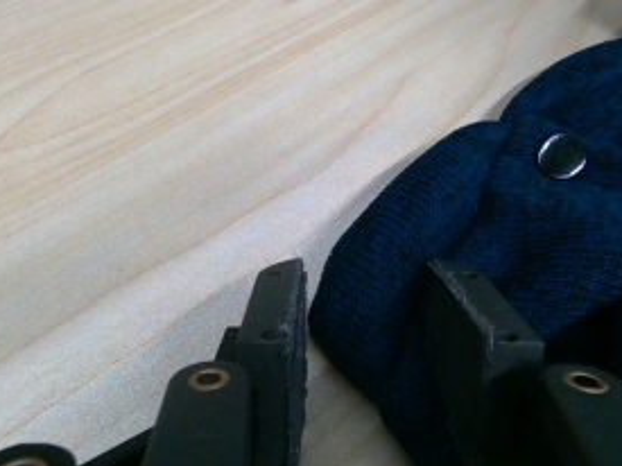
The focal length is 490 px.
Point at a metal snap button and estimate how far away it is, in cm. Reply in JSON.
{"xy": [559, 154], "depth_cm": 11.5}
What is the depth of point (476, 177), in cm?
10.7
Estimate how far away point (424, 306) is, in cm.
9.6
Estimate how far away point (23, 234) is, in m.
0.12
